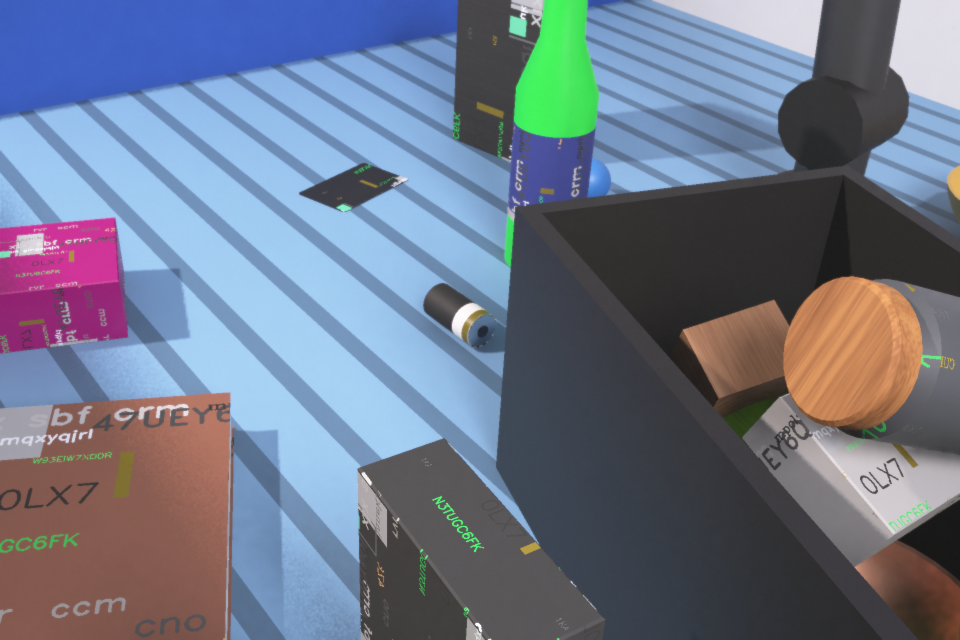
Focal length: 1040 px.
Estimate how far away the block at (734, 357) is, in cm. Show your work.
Actual span: about 4.2 cm
Endpoints: (721, 317), (750, 404)
Span in pixels = sqrt((750 - 721)^2 + (404 - 317)^2) = 92 px
Distance = focal length * actual span / span in pixels = 1040 * 4.2 / 92 = 47.5 cm
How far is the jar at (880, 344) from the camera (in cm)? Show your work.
Actual span: about 6.1 cm
Endpoints: (865, 438), (892, 280)
Span in pixels = sqrt((892 - 865)^2 + (438 - 280)^2) = 160 px
Distance = focal length * actual span / span in pixels = 1040 * 6.1 / 160 = 39.6 cm
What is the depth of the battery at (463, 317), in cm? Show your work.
Actual span: about 5.5 cm
Endpoints: (428, 292), (491, 337)
Span in pixels = sqrt((491 - 428)^2 + (337 - 292)^2) = 77 px
Distance = focal length * actual span / span in pixels = 1040 * 5.5 / 77 = 74.3 cm
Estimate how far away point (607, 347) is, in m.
0.44
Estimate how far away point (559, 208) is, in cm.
51.6
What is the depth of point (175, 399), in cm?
60.4
